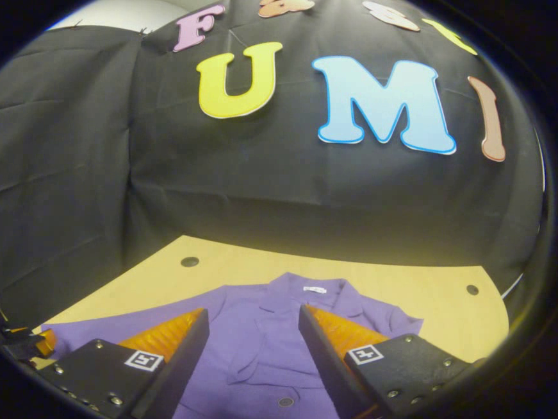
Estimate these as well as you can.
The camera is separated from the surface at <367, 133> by 44.4 cm.
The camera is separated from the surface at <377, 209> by 48.9 cm.
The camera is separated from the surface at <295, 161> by 53.0 cm.
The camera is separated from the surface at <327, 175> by 51.1 cm.
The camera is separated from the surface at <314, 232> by 56.5 cm.
